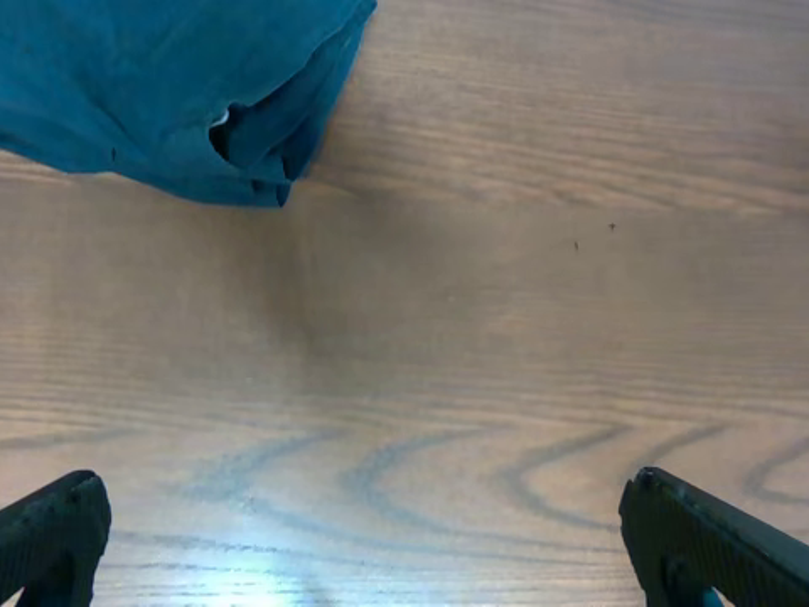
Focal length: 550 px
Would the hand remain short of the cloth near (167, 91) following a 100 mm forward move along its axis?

yes

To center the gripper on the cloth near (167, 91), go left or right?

Left, as far as I can tell.

